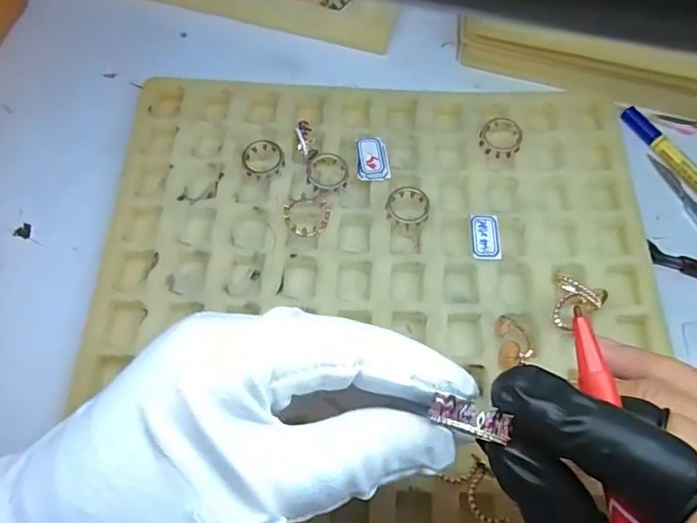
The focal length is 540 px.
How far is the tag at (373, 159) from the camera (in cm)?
28.8
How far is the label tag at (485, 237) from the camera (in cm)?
27.0
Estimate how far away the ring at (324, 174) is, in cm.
28.0
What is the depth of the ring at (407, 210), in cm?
27.4
